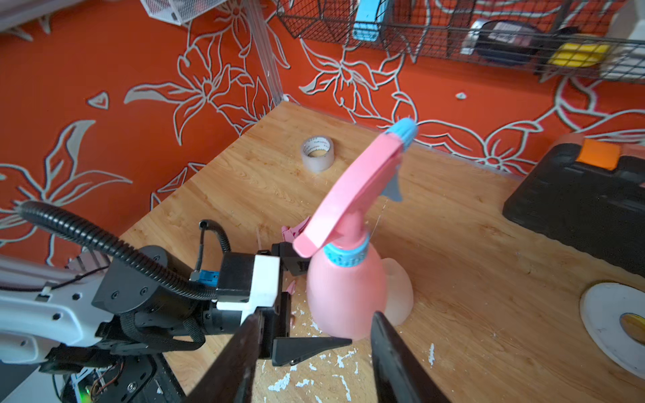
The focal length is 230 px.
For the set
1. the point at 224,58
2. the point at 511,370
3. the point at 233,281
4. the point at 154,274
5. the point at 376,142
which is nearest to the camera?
the point at 376,142

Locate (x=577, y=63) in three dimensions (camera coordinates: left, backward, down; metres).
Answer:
(-0.326, -0.280, -0.153)

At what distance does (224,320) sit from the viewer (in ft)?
0.745

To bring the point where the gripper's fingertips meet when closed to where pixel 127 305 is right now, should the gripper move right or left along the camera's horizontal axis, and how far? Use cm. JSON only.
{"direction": "left", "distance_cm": 15.3}

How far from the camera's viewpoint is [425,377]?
2.47 inches

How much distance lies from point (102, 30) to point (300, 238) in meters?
0.669

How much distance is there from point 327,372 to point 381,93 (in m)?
0.619

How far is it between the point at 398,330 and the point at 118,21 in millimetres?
819

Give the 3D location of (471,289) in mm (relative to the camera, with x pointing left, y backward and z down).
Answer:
(-278, -403, 155)

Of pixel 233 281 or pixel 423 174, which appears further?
pixel 423 174

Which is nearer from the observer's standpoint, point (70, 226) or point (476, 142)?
point (70, 226)

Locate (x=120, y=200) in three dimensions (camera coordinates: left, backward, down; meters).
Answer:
(0.545, -0.631, 0.012)

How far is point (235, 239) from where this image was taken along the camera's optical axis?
1.785 ft

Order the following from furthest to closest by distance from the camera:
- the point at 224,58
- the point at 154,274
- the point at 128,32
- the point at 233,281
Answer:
the point at 224,58 → the point at 128,32 → the point at 233,281 → the point at 154,274

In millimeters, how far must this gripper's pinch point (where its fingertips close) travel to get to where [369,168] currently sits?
75

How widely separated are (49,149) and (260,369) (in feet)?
2.024

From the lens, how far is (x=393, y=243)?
0.476 metres

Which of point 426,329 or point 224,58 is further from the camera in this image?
point 224,58

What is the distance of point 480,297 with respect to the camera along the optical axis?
39.4 cm

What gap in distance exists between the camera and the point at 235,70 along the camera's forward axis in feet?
2.450

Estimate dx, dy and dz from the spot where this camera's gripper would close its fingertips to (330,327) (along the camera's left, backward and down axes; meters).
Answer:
(-0.013, -0.115, 0.064)

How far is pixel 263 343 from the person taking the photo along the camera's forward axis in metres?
0.226

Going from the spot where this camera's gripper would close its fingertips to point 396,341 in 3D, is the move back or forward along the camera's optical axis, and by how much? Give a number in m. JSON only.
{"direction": "back", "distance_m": 0.019}

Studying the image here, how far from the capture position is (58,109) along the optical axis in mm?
476

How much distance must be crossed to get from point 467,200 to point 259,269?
0.503 metres

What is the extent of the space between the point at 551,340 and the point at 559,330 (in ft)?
0.070

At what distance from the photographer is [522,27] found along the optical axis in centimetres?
32.9
